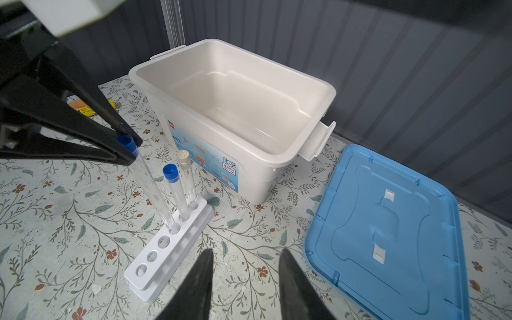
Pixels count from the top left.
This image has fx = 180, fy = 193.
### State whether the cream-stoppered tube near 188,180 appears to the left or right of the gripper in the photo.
left

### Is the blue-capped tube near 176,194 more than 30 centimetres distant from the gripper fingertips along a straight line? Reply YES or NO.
NO

